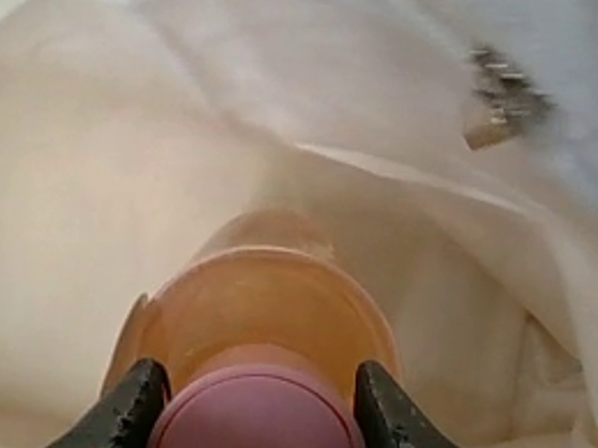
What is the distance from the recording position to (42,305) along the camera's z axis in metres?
0.301

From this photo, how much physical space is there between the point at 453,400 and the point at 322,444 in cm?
18.5

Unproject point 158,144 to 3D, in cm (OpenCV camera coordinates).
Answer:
(-4.7, -2.6, 30.4)

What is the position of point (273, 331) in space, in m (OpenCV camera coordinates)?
(-0.004, 0.018, 0.147)

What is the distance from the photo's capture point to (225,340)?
0.146 m

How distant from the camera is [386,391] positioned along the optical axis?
12.9 centimetres

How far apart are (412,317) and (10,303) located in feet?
0.441

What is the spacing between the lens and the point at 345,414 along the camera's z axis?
120mm

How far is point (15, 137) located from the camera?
30.2cm

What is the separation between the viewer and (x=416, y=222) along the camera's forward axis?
303 millimetres

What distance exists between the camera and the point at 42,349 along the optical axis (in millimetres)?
299

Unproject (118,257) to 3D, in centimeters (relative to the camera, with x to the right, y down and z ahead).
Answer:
(-6.0, 1.1, 30.1)

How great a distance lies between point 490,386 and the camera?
0.974ft

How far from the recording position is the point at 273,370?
121mm

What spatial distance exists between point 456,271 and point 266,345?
177mm
